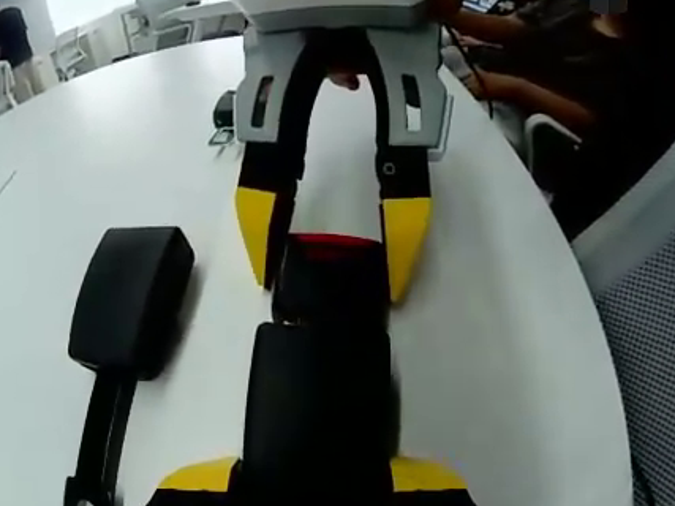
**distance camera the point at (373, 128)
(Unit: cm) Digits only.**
27.9

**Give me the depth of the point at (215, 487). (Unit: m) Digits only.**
0.073

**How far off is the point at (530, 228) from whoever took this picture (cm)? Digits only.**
21.0

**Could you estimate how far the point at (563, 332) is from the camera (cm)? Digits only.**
15.7

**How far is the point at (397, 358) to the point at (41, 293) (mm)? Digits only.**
223

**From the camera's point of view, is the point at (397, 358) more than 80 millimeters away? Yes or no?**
yes

